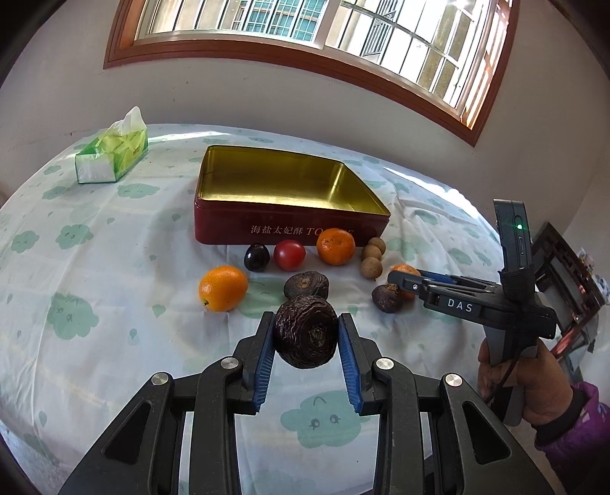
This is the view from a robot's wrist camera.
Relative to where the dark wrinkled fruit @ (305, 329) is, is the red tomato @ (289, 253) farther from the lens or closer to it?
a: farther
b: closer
a
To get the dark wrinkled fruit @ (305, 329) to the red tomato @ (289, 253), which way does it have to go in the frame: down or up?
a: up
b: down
a
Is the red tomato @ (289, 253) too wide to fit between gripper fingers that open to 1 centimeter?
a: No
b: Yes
b
